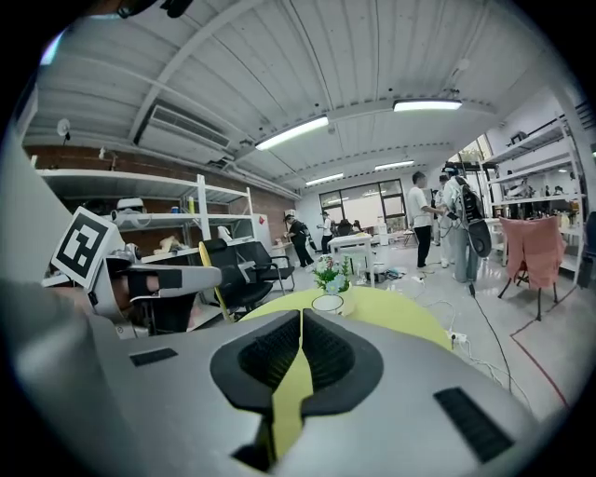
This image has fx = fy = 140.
camera proximity the cup at 326,305 vs pixel 355,177	the cup at 326,305
line length the cup at 326,305 to pixel 375,287	7 feet
camera range to pixel 293,258	15 feet
d(pixel 322,166, pixel 355,177)	6 feet
point-to-point distance pixel 340,173–pixel 281,211	8 feet
pixel 375,287 z-depth	7 feet
